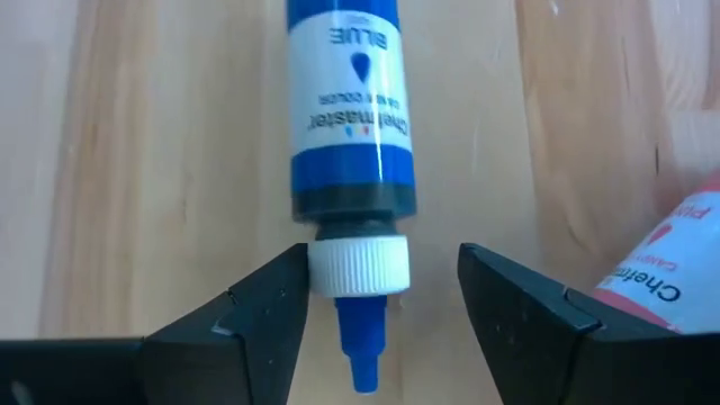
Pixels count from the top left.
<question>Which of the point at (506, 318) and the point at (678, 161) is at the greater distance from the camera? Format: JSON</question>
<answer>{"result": "point at (678, 161)"}</answer>
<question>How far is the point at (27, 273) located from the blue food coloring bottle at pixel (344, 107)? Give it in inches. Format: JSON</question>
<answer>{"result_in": 5.1}</answer>
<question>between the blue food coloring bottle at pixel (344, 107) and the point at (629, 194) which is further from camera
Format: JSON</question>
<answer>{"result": "point at (629, 194)"}</answer>
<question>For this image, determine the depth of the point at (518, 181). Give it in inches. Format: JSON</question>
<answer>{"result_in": 4.7}</answer>
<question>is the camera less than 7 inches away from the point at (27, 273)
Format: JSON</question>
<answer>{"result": true}</answer>
